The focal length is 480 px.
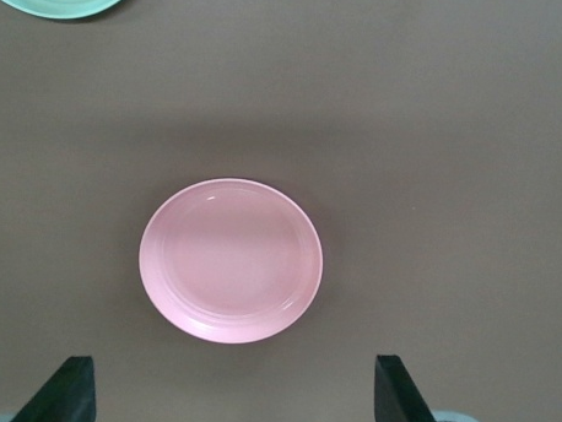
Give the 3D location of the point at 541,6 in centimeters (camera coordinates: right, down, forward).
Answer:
(25.4, -19.9, 45.6)

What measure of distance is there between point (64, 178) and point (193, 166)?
0.140 meters

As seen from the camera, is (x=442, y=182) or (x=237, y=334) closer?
(x=442, y=182)

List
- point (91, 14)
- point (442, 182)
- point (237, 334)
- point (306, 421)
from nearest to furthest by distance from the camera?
point (91, 14) < point (442, 182) < point (237, 334) < point (306, 421)

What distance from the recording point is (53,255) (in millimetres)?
533

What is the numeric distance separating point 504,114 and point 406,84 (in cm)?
11.0

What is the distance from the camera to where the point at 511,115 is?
19.42 inches

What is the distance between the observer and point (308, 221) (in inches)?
19.68

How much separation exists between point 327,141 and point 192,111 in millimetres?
143

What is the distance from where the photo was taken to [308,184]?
0.514 meters

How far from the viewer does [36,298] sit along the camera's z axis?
0.552m

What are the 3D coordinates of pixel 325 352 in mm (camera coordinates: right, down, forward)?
(54, 172, 590)

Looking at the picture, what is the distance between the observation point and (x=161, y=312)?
1.751 feet

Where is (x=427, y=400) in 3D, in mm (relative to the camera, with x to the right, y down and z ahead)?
(186, 240, 620)

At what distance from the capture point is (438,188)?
519mm

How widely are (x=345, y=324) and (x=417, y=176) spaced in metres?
0.197

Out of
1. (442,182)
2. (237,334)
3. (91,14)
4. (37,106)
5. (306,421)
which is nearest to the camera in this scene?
(91,14)

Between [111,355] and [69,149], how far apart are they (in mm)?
259

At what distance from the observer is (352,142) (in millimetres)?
498

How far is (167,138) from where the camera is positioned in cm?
49.0

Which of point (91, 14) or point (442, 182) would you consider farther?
point (442, 182)

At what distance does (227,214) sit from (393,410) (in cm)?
40.3

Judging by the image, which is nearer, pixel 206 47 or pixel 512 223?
pixel 206 47
